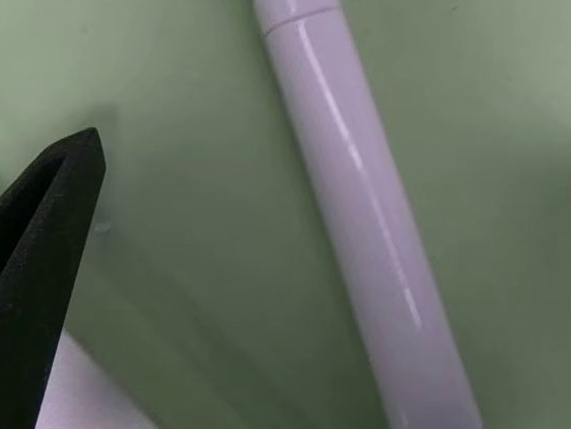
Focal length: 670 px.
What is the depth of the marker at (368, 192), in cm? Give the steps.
Actual span ≈ 1.5 cm
Opposite edges: (320, 209), (401, 182)
Span in pixels = sqrt((401 - 320)^2 + (209 - 182)^2) = 85 px
Depth = focal length * actual span / span in pixels = 670 * 1.5 / 85 = 11.8 cm
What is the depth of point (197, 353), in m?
0.13
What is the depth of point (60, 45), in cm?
13.4
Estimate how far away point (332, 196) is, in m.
0.12
